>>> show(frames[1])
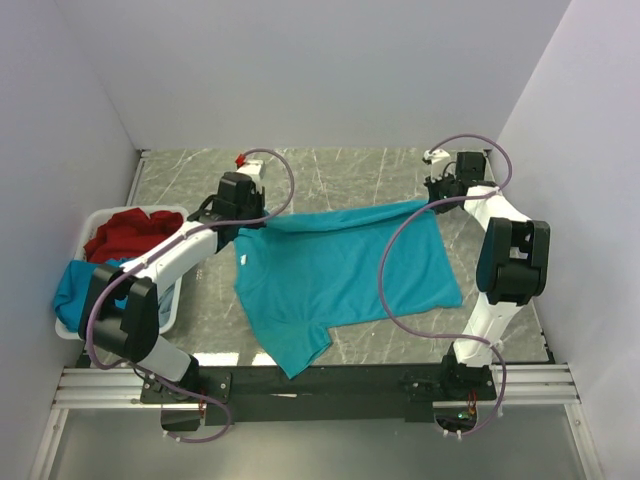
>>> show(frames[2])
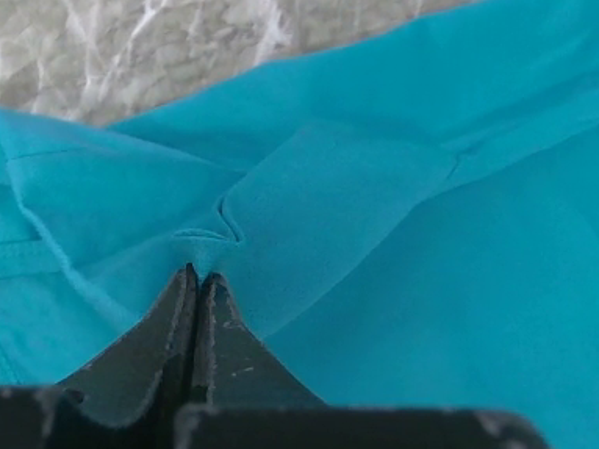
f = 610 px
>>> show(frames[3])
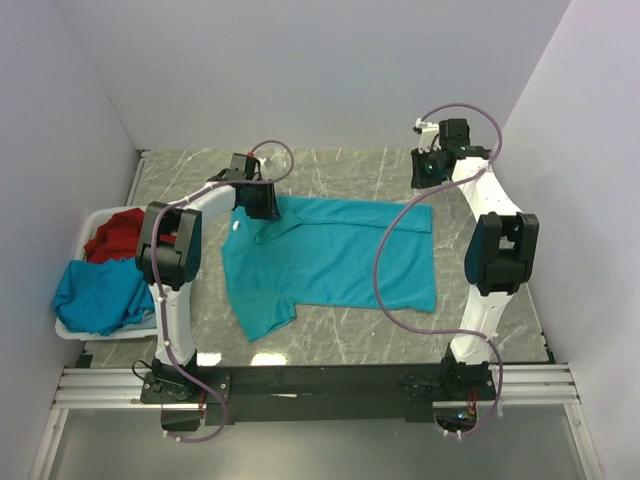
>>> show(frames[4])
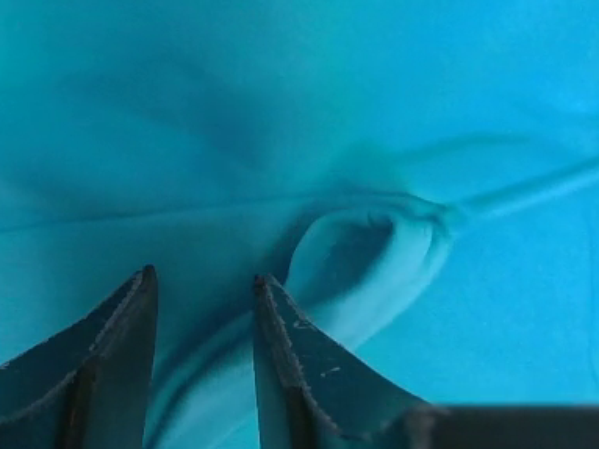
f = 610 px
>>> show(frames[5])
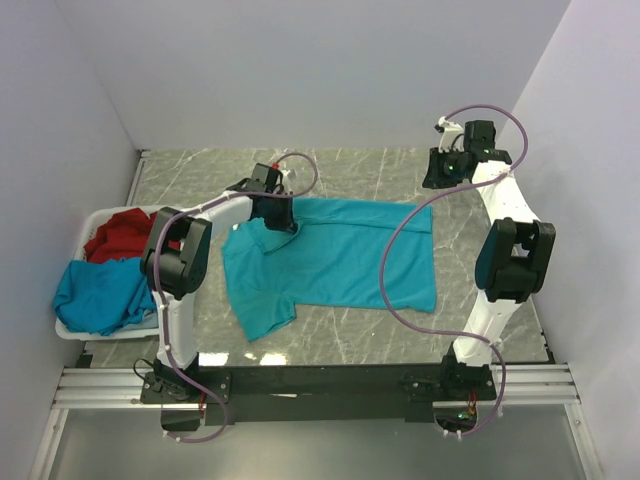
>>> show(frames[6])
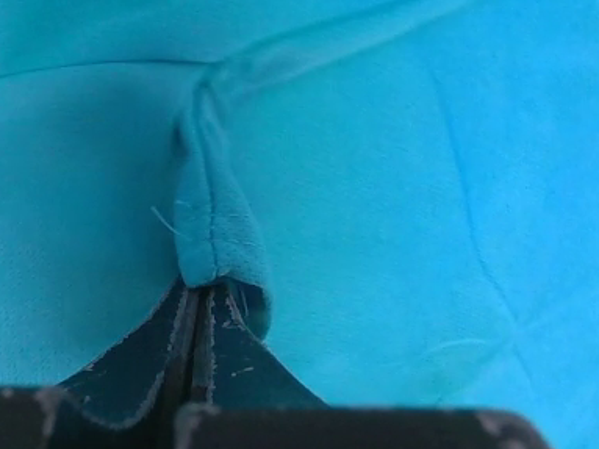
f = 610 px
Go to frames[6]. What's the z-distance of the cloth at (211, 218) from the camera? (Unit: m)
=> 0.154
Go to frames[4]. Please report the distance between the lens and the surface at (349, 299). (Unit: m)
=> 0.188
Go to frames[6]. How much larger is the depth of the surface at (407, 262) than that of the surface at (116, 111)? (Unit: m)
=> 0.070
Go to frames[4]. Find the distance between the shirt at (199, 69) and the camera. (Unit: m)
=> 0.147
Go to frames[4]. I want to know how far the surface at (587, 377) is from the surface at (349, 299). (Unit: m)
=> 0.140
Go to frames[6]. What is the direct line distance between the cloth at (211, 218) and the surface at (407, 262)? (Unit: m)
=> 0.080
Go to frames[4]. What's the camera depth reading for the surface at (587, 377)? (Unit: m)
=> 0.271
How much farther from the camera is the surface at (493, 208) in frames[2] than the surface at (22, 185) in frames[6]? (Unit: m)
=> 0.165
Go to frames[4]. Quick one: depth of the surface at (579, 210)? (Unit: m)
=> 0.231
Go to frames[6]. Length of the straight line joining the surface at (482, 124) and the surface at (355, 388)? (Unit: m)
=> 0.098
